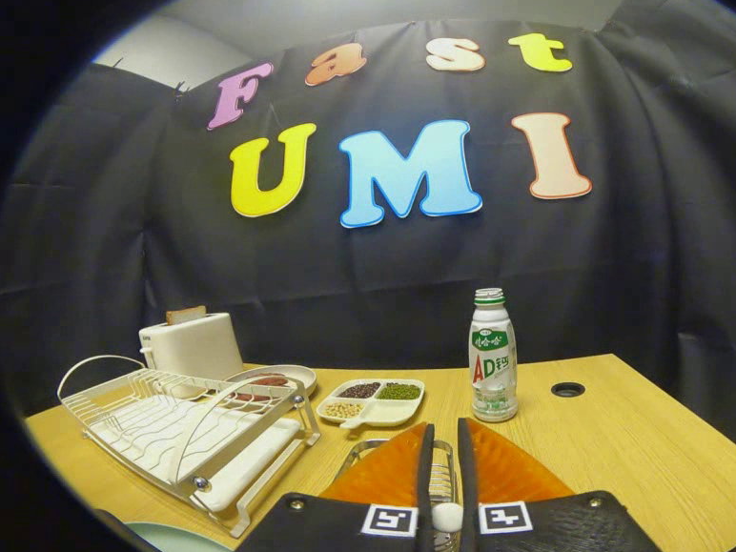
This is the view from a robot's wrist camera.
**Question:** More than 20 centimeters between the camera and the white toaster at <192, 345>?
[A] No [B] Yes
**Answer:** [B] Yes

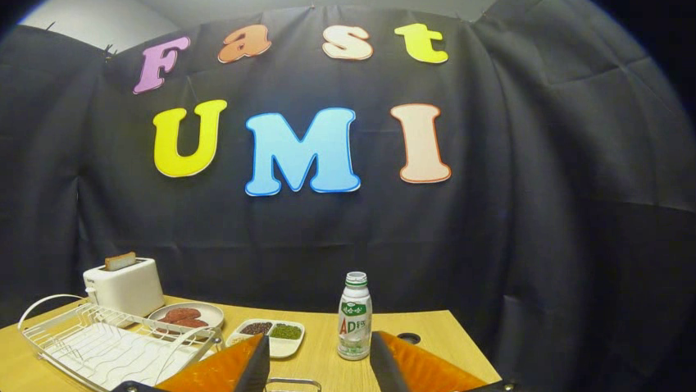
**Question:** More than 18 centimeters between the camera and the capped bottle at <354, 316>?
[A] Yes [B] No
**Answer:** [A] Yes

